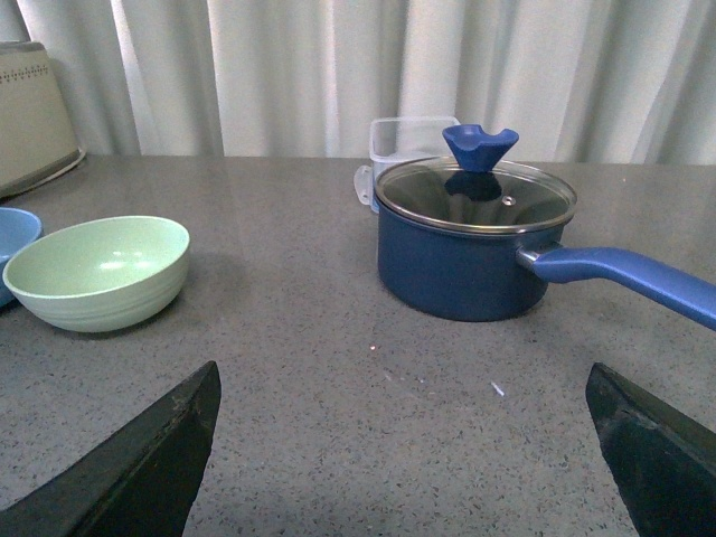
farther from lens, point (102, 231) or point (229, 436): point (102, 231)
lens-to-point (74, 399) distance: 29.9 centimetres
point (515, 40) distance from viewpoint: 66.1 centimetres
